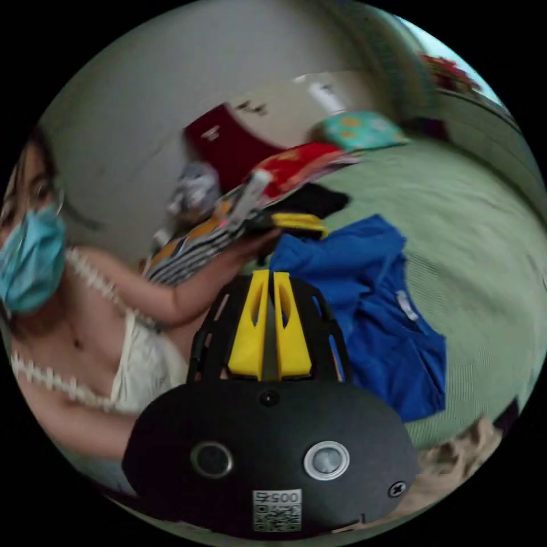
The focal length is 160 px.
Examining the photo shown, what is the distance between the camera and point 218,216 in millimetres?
1086
